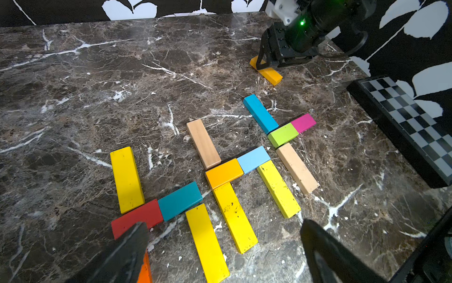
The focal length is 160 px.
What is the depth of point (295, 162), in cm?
30.1
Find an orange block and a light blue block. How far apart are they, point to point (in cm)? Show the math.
Orange block: at (145, 274), depth: about 19.1 cm
Light blue block: at (256, 157), depth: about 29.0 cm
Gap in the image plane: about 19.7 cm
Depth gap = 29.0 - 19.1 = 9.9 cm
Total distance = sqrt(gap in the image plane^2 + depth gap^2) = sqrt(19.7^2 + 9.9^2) = 22.0 cm
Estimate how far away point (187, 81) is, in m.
0.360
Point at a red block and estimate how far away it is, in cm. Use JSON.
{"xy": [146, 213], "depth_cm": 21.7}
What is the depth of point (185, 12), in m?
0.509
